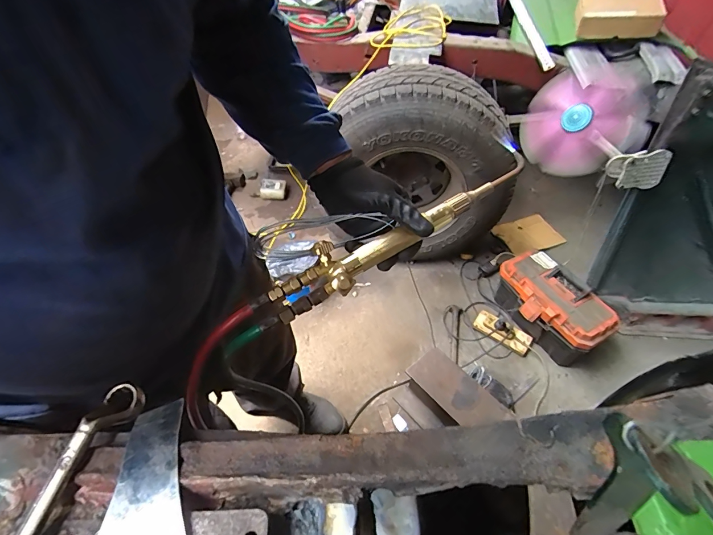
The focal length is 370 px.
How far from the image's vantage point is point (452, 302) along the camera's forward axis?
1.513 m

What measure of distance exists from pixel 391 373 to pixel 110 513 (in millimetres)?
1138

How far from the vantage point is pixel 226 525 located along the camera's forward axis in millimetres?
233

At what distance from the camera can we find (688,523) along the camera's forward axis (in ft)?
0.645

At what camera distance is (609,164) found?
1102 millimetres

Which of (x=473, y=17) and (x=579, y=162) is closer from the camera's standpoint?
(x=579, y=162)

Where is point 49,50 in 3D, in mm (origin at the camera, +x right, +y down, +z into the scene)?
(-142, -101, 174)

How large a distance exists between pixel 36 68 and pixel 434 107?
1.070 meters

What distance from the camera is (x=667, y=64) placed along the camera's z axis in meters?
1.226

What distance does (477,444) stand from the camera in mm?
245

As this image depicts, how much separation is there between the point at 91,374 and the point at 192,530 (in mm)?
186

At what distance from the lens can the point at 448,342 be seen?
1.400m

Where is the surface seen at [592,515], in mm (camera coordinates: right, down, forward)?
(124, 131, 197)

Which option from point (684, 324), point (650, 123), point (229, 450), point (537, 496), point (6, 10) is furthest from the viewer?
point (684, 324)

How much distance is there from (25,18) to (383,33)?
4.871 feet

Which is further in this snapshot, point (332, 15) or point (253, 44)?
point (332, 15)

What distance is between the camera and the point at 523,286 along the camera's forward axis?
1.316m

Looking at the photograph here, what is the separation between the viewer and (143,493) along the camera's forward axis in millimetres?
235

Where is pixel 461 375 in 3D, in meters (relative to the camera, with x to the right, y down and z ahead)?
(0.293, 0.304, 1.048)

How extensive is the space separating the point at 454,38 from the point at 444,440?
58.45 inches

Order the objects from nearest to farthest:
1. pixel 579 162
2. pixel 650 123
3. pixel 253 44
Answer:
pixel 253 44, pixel 579 162, pixel 650 123

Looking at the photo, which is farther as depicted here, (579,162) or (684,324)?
(684,324)

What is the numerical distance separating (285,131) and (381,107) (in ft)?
2.570
